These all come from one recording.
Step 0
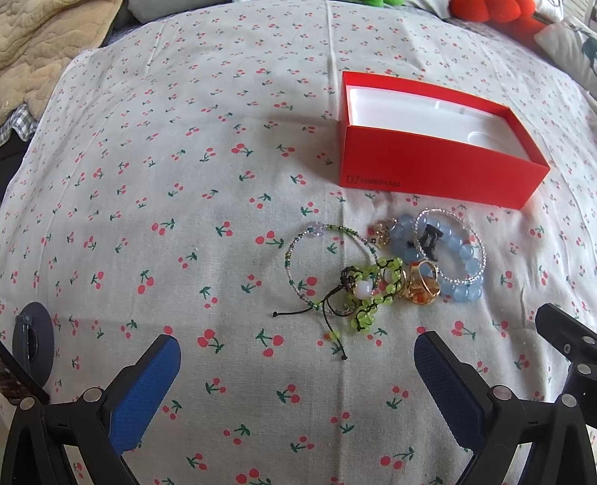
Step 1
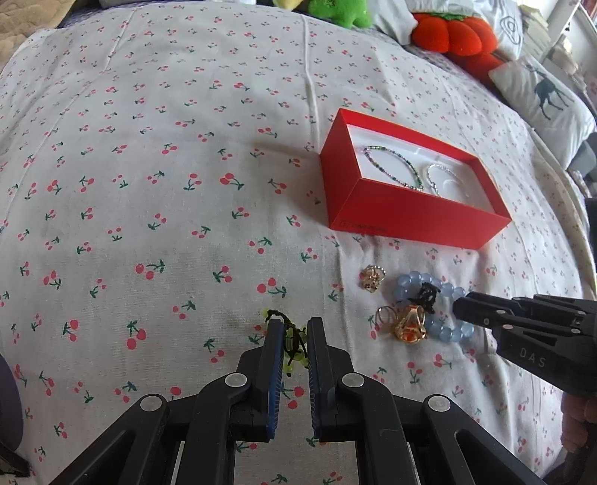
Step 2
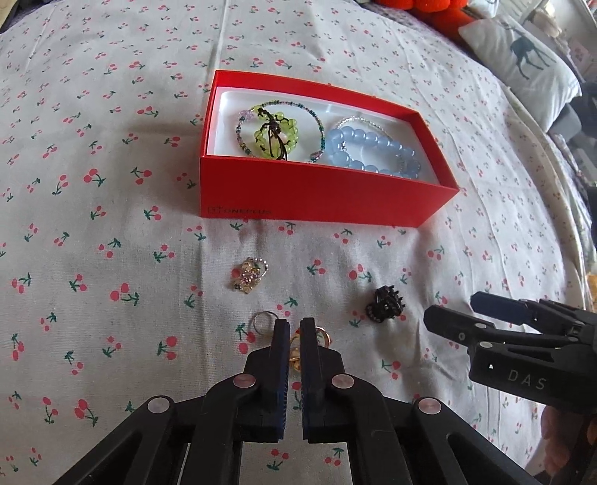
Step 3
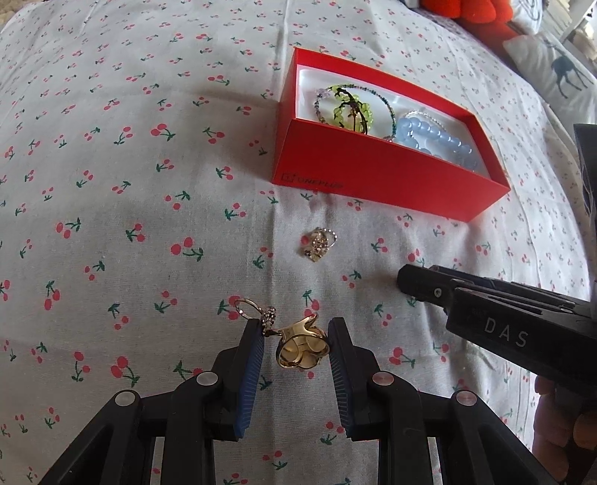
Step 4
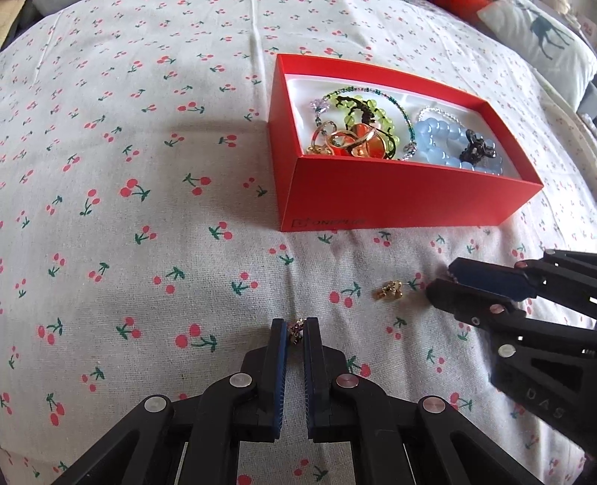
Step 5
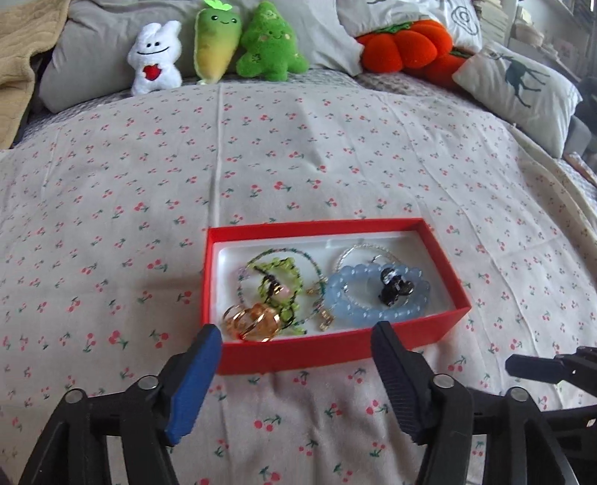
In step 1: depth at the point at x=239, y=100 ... 0.26 metres
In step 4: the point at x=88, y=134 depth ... 0.14 metres
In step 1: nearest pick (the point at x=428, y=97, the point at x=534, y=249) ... the point at x=534, y=249
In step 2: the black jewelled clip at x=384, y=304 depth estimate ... 0.17 metres
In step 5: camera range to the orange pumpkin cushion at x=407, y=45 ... 0.57 metres
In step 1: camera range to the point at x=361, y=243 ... 0.22 metres
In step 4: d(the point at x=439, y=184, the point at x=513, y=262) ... 0.11 metres
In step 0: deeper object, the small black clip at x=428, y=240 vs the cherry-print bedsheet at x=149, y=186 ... the cherry-print bedsheet
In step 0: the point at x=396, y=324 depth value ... 0.15 metres
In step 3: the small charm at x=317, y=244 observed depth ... 0.17 metres
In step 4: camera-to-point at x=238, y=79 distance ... 0.18 metres
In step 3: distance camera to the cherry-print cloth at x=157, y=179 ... 0.15 metres
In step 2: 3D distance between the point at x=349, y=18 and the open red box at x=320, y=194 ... 0.39 metres
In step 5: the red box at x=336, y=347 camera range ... 0.16 metres
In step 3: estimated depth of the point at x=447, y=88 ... 0.31 metres
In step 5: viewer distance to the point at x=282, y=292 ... 0.18 metres
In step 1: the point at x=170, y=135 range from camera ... 0.21 metres
